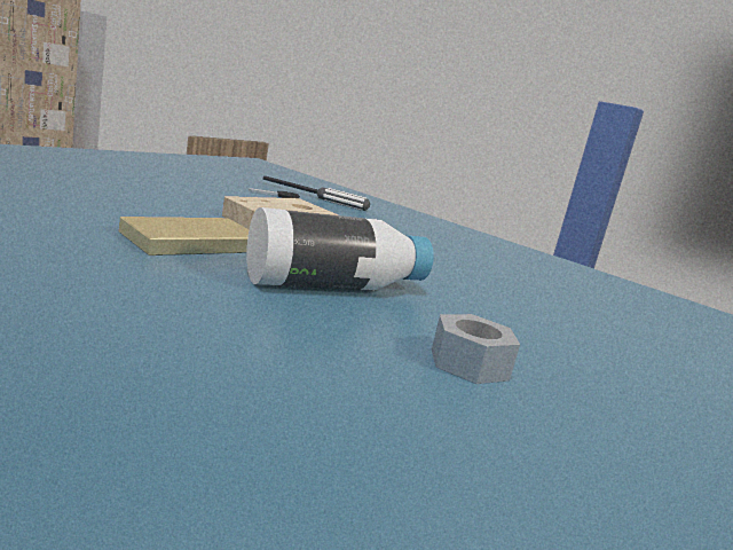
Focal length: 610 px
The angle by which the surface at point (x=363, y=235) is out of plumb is 46°.
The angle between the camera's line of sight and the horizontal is 16°.
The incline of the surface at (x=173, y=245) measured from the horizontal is 89°.
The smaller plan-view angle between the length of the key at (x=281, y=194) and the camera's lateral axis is 14°.
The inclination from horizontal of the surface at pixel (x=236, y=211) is 90°.
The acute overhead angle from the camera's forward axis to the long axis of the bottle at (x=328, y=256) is 63°.
